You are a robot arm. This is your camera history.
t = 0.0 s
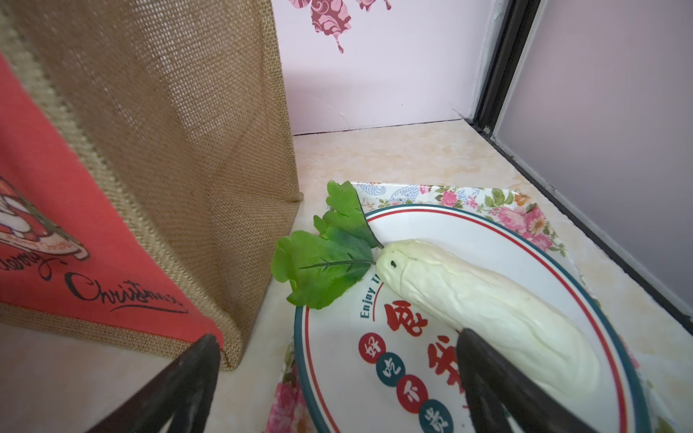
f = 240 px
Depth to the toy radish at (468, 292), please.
155 mm
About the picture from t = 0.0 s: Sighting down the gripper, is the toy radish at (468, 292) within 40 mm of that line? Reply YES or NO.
NO
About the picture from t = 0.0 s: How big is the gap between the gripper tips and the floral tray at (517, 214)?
257 mm
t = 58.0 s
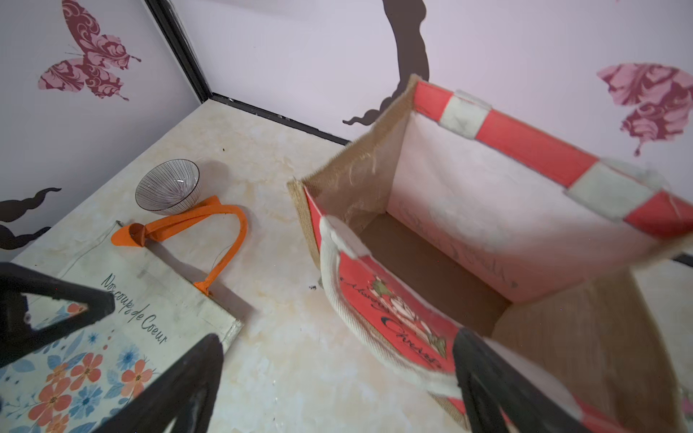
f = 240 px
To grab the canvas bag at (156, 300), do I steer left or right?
left
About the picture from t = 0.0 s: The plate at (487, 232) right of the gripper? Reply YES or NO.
YES
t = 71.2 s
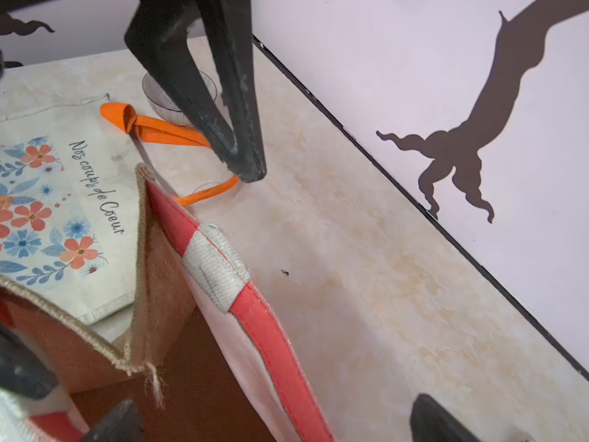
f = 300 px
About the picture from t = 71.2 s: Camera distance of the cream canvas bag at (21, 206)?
377 mm
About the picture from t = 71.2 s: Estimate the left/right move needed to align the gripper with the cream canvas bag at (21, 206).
left by 324 mm
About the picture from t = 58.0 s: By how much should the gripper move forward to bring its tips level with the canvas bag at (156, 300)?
212 mm
